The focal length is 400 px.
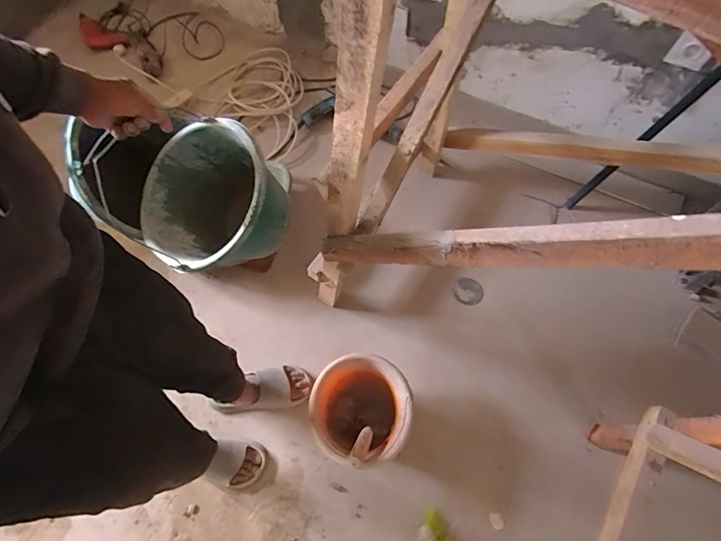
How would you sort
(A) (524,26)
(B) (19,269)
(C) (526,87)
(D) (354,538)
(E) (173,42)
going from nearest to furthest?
(B) (19,269) → (D) (354,538) → (A) (524,26) → (C) (526,87) → (E) (173,42)

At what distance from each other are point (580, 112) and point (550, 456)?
0.992 meters

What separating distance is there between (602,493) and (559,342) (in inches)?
14.70

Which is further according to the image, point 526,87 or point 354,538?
point 526,87

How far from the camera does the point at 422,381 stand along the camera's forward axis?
3.735 feet

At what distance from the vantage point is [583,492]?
3.236 ft

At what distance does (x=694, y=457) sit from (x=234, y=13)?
1887 millimetres

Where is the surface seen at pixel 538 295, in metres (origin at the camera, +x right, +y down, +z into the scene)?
(0.502, 0.071, 1.140)

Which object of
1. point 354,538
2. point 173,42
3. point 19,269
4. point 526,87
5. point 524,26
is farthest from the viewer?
point 173,42

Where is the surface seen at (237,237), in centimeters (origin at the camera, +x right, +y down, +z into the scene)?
(-19.6, -5.3, 64.5)

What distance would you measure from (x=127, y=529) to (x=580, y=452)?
1.154 m

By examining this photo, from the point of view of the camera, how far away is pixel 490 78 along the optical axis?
1.282 meters

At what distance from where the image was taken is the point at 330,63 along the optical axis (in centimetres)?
151.6

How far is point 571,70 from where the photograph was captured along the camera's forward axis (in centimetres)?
112.5

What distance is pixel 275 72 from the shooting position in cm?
151.1

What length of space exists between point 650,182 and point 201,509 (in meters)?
1.589

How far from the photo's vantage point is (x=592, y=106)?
118.5cm

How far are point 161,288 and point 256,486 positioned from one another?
0.725 metres

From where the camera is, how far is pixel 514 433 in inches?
42.18

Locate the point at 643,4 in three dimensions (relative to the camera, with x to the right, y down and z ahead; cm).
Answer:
(25.2, -23.8, 36.0)

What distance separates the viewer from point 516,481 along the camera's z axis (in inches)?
40.69

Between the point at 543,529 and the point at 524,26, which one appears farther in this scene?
the point at 524,26
